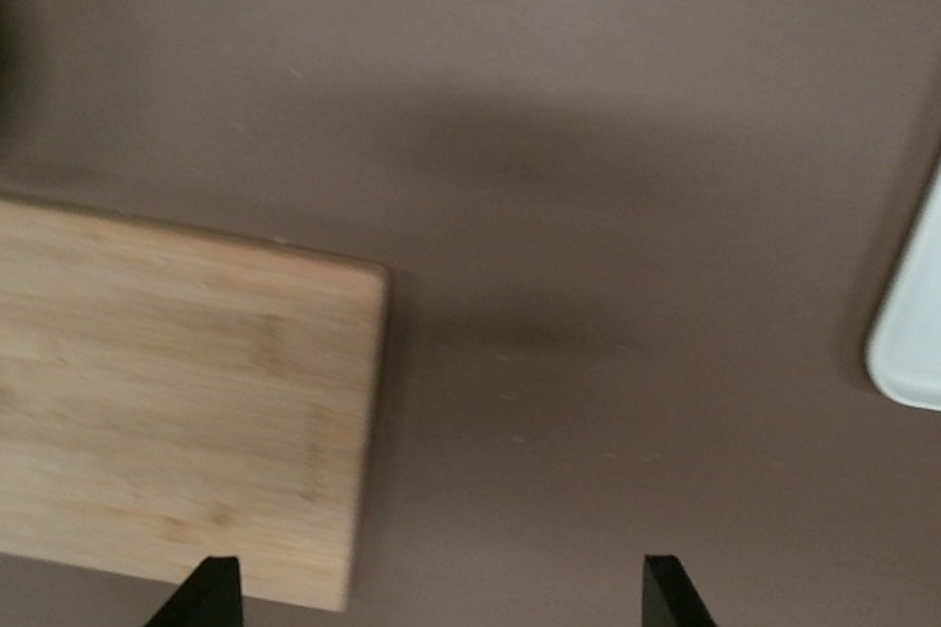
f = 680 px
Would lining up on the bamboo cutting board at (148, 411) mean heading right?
nope
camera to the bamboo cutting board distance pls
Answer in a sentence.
In this image, the depth of the bamboo cutting board is roughly 39.0 cm.
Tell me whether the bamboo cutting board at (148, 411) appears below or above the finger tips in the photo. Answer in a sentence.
In the photo, the bamboo cutting board at (148, 411) is above the finger tips.
